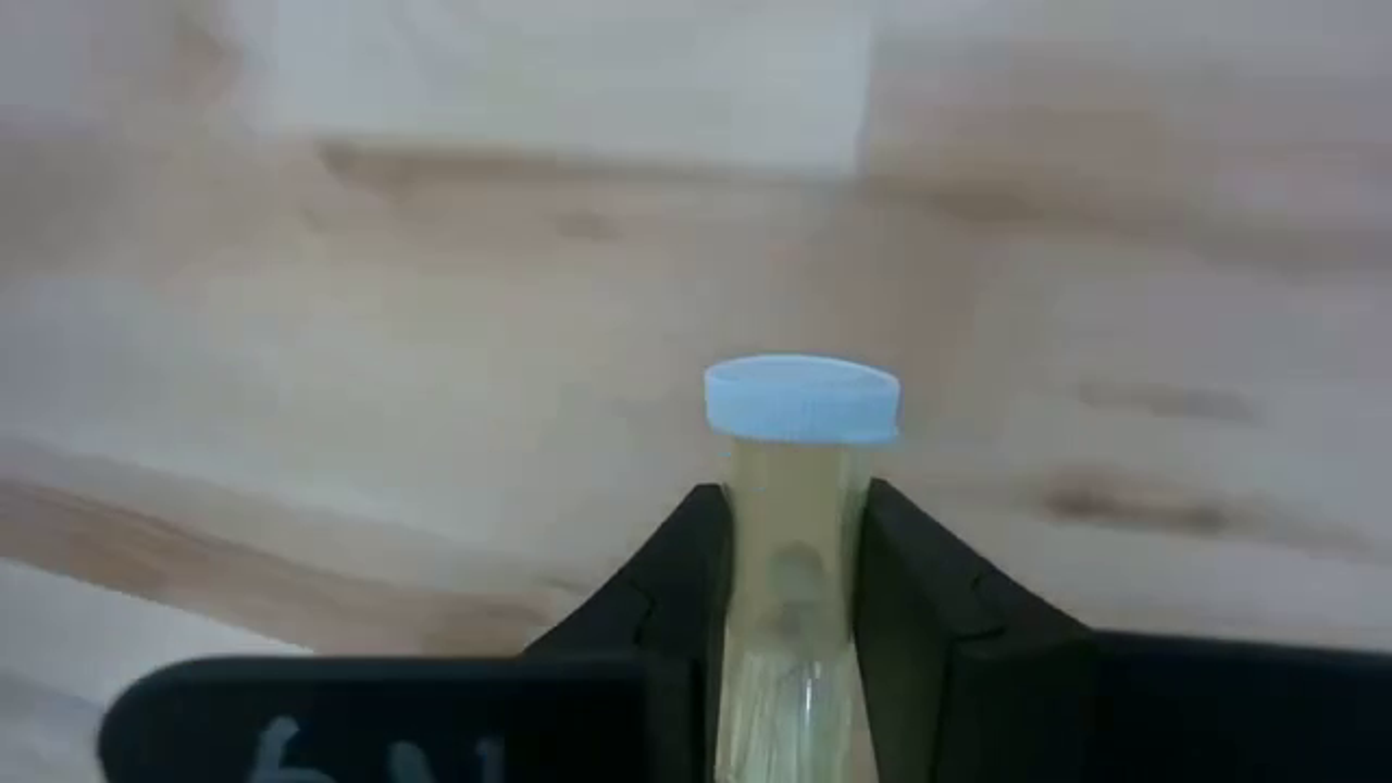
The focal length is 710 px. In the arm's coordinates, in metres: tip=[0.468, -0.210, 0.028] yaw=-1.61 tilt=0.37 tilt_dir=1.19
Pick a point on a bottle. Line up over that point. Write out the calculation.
Bottle: pixel (794, 579)
Where the gripper would land: (808, 455)
Error right in the picture ≈ 0.006 m
Error up in the picture ≈ -0.005 m
Picture right, in the arm's axes = (cos(yaw), sin(yaw)) = (cos(-1.61), sin(-1.61)) = (-0.039, -0.999)
Picture up, in the arm's axes = (-sin(yaw), cos(yaw)) = (0.999, -0.039)
Move = error right · picture right + error up · picture up = 0.006 · (-0.039, -0.999) + (-0.005) · (0.999, -0.039) = (-0.005, -0.006) m
Target = tip + move = (0.468, -0.210) + (-0.005, -0.006) = (0.463, -0.216) m
Length of the move = √((-0.005)² + (-0.006)²) = 0.008 m
Lined up already (within 0.02 m)? 0.008 < 0.02, so yes
